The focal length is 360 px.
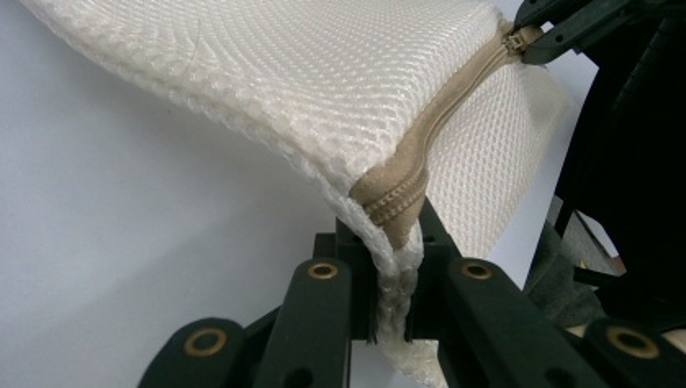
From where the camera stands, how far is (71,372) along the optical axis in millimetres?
70

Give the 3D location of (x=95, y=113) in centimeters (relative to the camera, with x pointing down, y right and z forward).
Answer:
(-2.3, -7.1, 10.1)

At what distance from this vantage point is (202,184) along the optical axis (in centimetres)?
10.5

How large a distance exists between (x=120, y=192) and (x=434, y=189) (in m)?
0.097

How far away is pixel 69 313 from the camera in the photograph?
0.246 ft

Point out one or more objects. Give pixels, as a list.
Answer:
- tan zip (419, 153)

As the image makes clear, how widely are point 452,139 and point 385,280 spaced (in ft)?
0.300

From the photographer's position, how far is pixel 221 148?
0.116 metres

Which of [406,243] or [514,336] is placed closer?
[514,336]

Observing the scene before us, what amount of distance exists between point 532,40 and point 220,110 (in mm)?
146

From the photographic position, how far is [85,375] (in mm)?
71

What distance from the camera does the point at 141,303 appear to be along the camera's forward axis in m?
0.082

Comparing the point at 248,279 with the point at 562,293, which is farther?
the point at 562,293

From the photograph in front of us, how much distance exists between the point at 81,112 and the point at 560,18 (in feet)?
0.634

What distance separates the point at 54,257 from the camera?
79 millimetres

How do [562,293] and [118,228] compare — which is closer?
[118,228]

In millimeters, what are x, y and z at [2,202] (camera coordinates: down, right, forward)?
(2, -77, 80)

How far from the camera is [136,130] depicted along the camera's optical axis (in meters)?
0.105
